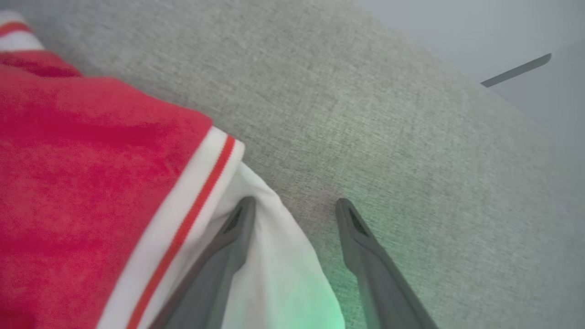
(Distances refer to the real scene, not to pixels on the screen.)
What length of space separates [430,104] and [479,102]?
0.046 m

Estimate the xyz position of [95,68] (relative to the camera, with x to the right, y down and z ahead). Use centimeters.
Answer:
(-8.3, -4.0, 9.2)

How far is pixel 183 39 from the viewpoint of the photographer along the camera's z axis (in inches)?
4.09

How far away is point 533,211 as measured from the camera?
165 mm

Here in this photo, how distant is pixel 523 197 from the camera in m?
0.162

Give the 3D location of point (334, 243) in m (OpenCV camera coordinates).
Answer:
(0.021, 0.040, 0.114)

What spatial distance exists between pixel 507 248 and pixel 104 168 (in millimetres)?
239

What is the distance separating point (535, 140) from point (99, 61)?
28.6 cm

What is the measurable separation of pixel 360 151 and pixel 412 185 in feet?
0.127

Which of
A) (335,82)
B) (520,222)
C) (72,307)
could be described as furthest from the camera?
(520,222)

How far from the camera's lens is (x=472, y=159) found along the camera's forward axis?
149 mm

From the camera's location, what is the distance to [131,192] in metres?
0.085

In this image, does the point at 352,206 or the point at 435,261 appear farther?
the point at 435,261

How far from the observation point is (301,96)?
0.117 meters

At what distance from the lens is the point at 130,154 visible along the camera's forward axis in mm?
89

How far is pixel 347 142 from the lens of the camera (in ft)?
0.400

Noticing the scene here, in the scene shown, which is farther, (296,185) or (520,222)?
(520,222)

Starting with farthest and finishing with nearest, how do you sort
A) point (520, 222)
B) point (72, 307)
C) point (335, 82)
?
point (520, 222), point (335, 82), point (72, 307)

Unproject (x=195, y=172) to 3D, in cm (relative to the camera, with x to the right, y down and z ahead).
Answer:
(-3.8, 0.3, 8.9)

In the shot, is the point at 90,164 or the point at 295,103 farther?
the point at 295,103

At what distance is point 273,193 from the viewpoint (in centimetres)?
10.5

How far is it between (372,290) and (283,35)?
121 mm
